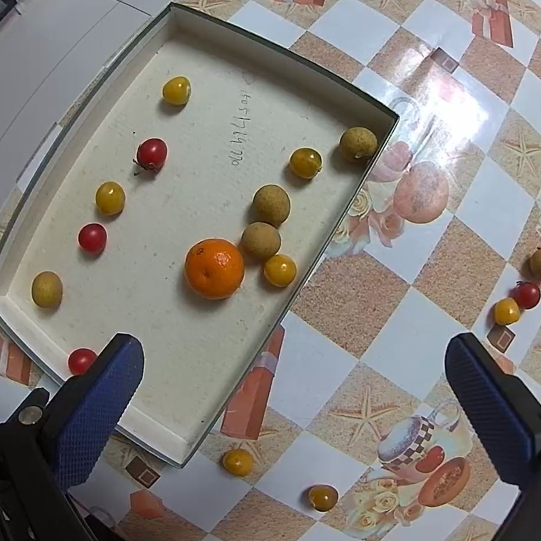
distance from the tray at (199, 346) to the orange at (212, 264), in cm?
Straight line: 6.8 centimetres.
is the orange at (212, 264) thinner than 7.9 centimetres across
Yes
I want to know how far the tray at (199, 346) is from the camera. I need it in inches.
Looks like 9.5 inches.
